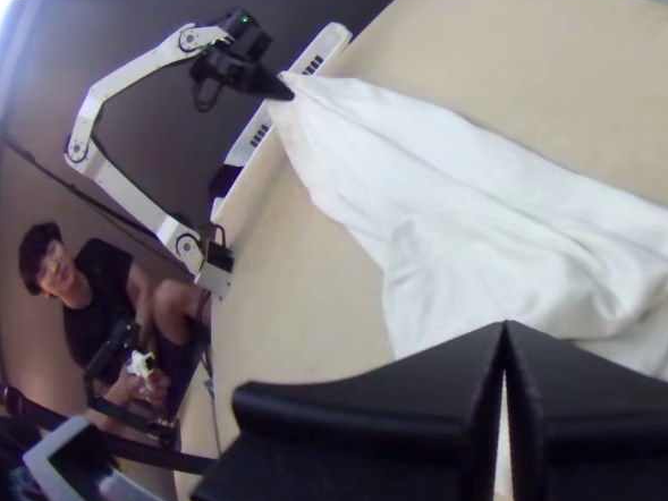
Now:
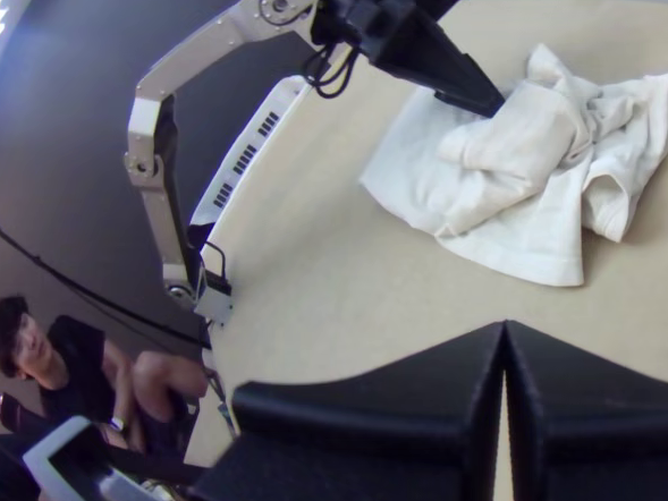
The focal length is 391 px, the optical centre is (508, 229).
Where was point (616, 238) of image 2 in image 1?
hidden
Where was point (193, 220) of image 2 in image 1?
[228, 157]
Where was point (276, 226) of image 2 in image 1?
[274, 213]
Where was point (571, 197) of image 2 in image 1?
hidden
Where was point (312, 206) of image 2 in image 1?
[303, 209]
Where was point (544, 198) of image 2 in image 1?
hidden
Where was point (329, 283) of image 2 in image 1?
[296, 316]
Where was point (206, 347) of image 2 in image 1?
[207, 312]
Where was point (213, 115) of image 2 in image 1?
hidden
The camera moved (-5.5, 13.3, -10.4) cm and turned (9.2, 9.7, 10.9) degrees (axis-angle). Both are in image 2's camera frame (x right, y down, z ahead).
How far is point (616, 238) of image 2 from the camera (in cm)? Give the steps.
Same point in image 1: hidden, so can't triangulate
Depth by eye ≈ 26.4 cm
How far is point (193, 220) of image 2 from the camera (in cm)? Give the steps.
Same point in image 1: (228, 157)
Lens distortion: too large to triangulate
Depth by eye ≈ 93.3 cm
